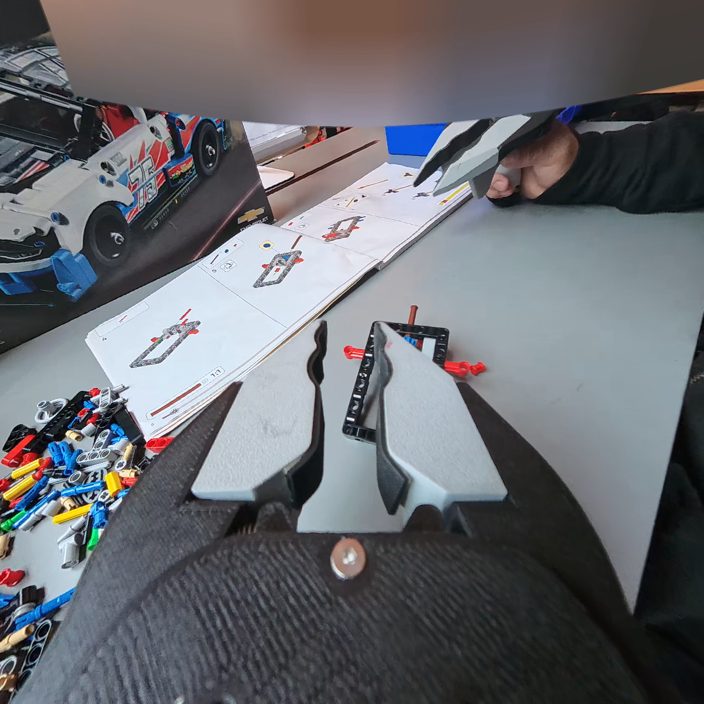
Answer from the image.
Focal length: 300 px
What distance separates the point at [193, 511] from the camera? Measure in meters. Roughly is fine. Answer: The depth is 0.06 metres.
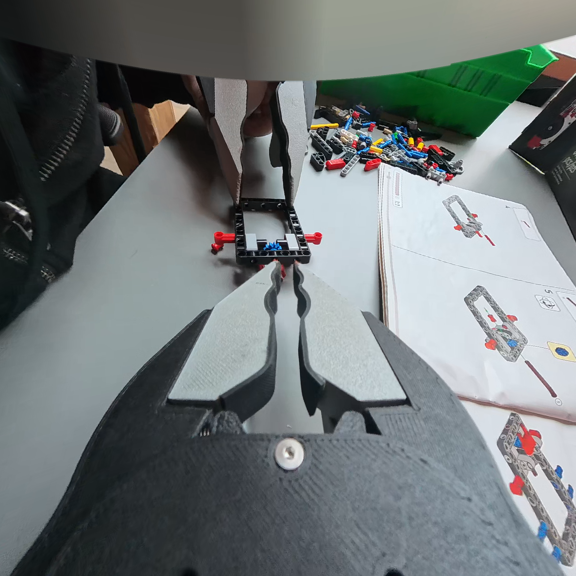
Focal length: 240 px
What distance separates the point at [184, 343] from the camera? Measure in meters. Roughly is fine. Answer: The depth is 0.08 metres.
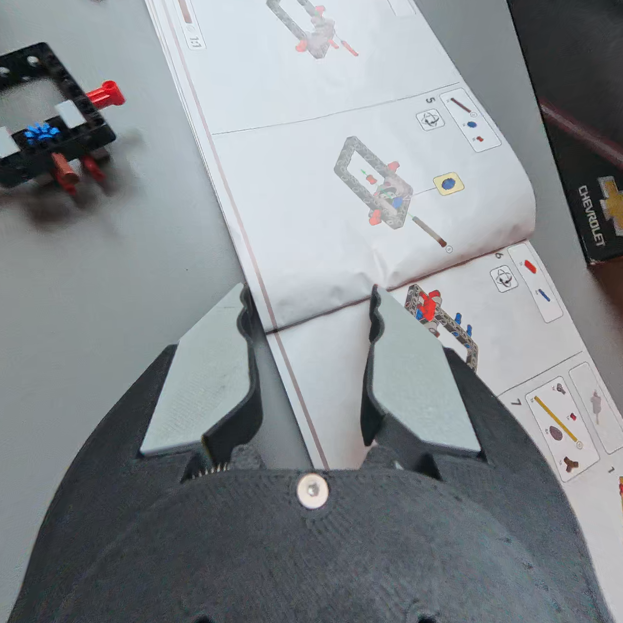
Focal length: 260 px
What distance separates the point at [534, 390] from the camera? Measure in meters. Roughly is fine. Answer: The depth is 0.16 metres.
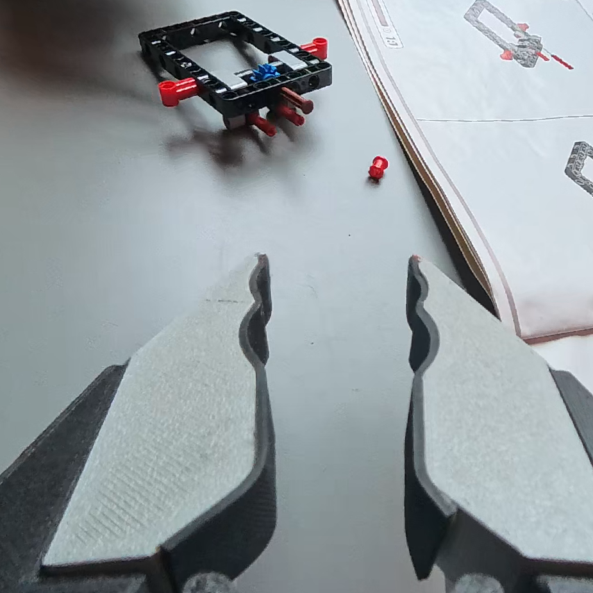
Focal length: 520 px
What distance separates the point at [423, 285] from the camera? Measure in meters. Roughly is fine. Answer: The depth is 0.12 metres.
